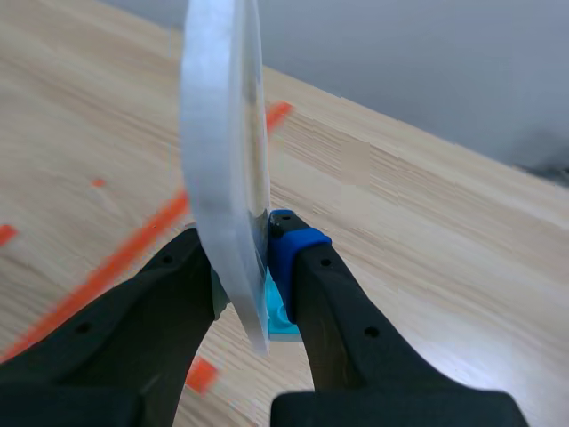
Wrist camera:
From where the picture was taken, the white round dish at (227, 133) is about 59 millimetres away.
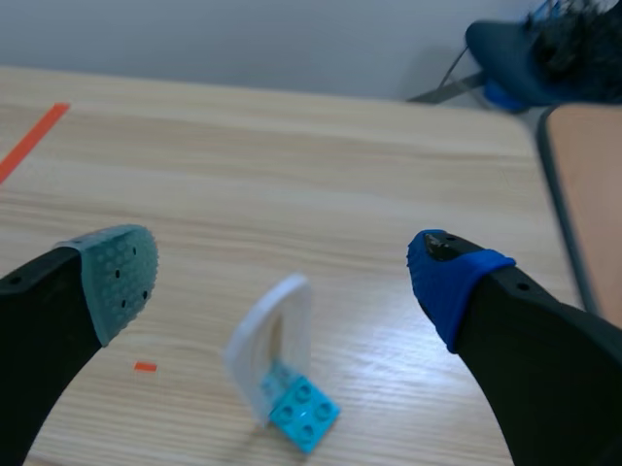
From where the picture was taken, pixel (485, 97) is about 1270 millimetres away.
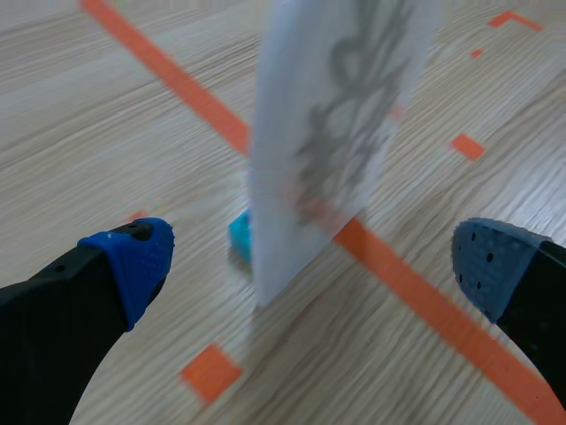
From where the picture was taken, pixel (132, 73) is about 251 millimetres away.
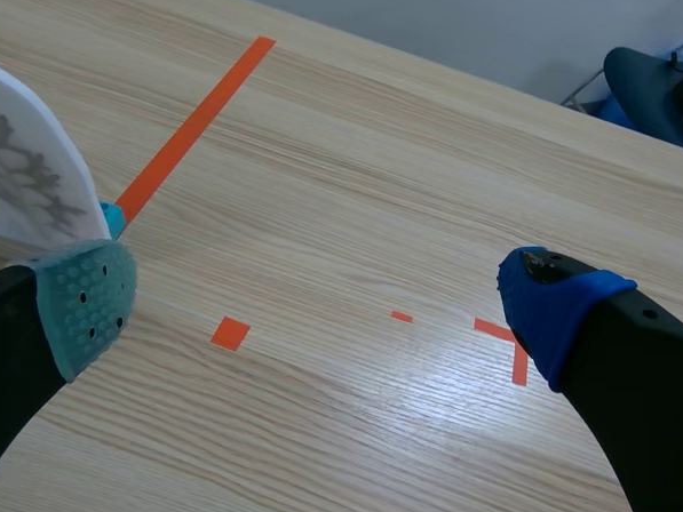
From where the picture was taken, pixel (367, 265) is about 343 millimetres away.
